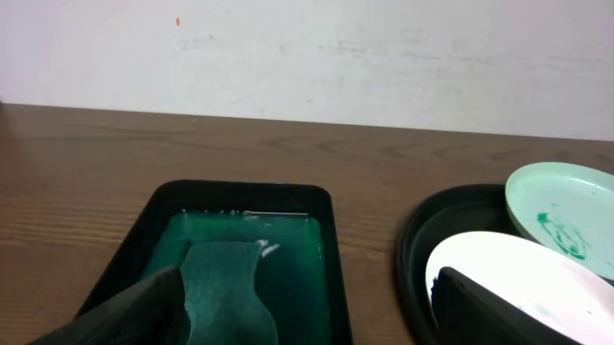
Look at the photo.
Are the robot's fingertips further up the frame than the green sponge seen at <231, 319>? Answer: yes
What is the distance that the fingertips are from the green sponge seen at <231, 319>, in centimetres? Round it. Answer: 16 centimetres
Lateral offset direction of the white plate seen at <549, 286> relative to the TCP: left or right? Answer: right
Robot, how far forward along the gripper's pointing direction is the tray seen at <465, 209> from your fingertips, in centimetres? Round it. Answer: 27 centimetres
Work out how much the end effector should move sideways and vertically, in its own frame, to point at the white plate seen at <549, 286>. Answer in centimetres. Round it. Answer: 23 centimetres right, 16 centimetres down
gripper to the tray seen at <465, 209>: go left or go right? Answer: right
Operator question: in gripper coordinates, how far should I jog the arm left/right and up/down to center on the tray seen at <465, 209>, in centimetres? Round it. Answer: 20 centimetres right, 15 centimetres down
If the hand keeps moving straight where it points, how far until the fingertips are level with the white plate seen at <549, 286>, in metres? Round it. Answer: 0.15 metres
